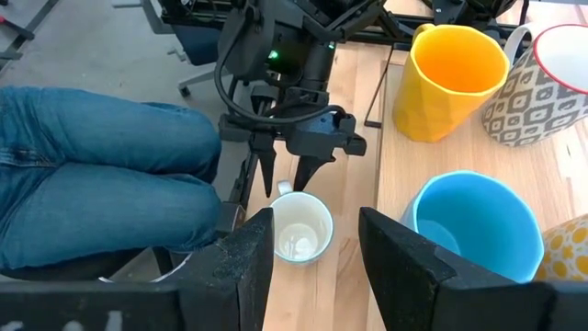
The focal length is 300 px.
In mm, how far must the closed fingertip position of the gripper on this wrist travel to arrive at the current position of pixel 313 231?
261

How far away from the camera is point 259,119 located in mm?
302

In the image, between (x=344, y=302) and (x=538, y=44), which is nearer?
(x=538, y=44)

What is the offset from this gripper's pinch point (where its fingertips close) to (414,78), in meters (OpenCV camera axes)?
(0.097, -0.097, 0.147)

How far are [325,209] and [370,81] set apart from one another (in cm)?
32.7

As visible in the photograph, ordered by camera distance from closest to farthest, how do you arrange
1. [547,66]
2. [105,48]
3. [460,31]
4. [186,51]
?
[547,66] → [460,31] → [186,51] → [105,48]

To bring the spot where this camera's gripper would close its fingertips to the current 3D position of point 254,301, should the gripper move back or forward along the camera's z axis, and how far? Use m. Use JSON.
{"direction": "back", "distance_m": 0.034}

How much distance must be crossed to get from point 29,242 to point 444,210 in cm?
67.8

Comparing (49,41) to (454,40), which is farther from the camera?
(49,41)

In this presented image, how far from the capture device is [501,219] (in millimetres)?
231

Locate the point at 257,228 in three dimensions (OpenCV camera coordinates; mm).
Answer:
(-9, 17, 85)

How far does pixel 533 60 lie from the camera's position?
0.253 metres

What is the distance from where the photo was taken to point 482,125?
1.127 ft

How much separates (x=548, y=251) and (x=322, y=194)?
28.2 centimetres

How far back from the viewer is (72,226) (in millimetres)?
551

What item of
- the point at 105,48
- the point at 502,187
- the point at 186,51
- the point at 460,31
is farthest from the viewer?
the point at 105,48

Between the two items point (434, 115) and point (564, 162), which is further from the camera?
point (564, 162)

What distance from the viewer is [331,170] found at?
0.485m

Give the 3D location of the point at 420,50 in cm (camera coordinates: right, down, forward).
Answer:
(12.5, -11.5, 28.5)

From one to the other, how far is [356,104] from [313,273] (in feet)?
1.008

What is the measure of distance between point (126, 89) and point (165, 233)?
1.257m

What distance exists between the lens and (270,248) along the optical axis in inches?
3.72

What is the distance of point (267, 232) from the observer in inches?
3.43

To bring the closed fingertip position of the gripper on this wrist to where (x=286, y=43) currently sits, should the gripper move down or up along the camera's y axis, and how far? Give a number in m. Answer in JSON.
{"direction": "up", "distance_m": 0.131}

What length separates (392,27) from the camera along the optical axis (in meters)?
0.569

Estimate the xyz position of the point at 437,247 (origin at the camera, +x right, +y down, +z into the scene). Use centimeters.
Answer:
(3.6, 1.9, 7.2)

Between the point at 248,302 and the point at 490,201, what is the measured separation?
234 mm
